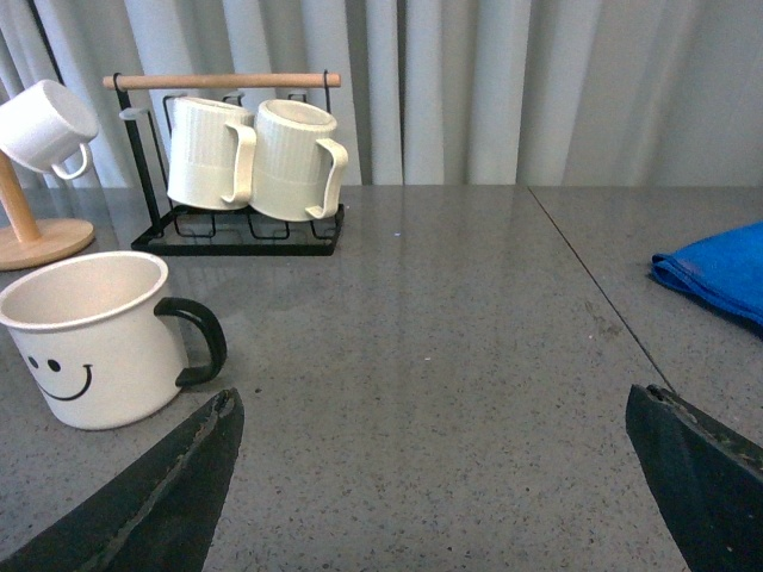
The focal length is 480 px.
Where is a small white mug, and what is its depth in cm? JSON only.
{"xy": [212, 134], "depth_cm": 45.5}
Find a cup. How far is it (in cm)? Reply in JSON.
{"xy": [91, 321], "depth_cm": 26.0}
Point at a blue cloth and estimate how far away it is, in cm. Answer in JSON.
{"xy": [719, 268], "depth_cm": 43.8}
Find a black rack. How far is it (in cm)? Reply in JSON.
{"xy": [188, 231], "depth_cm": 59.0}
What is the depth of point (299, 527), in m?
0.25
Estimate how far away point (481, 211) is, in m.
0.64
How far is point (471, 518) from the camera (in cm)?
24.9
